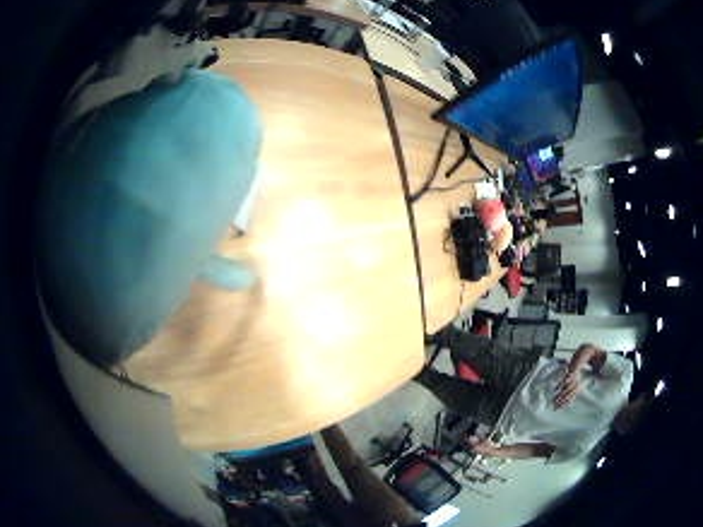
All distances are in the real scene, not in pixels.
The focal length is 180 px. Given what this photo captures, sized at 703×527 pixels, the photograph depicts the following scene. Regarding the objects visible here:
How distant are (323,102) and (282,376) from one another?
0.440m

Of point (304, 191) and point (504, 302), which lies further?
point (504, 302)

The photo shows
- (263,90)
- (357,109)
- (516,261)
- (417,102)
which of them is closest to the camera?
(263,90)

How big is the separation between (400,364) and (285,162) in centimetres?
40.6

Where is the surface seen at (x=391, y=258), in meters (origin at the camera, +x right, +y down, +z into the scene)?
(0.068, -0.007, 0.308)

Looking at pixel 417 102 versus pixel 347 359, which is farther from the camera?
pixel 417 102

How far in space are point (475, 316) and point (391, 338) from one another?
1.151 metres

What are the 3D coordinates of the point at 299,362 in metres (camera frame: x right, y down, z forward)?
(-0.074, 0.143, 0.243)

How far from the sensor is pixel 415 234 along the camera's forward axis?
402 millimetres

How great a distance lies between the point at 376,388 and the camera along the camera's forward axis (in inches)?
12.18

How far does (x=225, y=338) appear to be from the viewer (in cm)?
19.7

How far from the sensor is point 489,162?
637 mm

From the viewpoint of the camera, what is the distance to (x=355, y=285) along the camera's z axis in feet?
0.912

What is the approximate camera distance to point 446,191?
45.5cm

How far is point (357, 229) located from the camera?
275 mm

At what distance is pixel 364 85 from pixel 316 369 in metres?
0.538

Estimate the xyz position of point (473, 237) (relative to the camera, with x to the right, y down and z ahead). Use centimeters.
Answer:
(32.8, -6.2, 42.3)

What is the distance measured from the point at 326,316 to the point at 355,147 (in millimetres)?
273

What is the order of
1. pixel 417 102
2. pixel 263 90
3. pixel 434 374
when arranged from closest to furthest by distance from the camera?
pixel 263 90, pixel 417 102, pixel 434 374

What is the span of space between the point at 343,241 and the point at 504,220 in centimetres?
57.3

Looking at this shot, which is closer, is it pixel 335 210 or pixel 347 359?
pixel 335 210

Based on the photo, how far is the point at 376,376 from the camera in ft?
1.009

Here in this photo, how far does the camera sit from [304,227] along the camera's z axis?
9.38 inches
